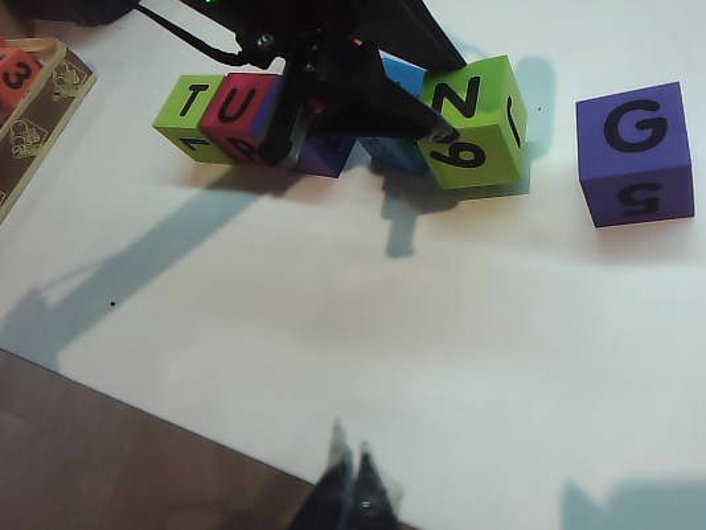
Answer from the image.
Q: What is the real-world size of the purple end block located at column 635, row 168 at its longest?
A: Lengthwise, the purple end block located at column 635, row 168 comes in at around 68 mm.
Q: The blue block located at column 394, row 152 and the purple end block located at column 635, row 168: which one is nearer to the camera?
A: Of the blue block located at column 394, row 152 and the purple end block located at column 635, row 168, nearest the camera position is the purple end block.
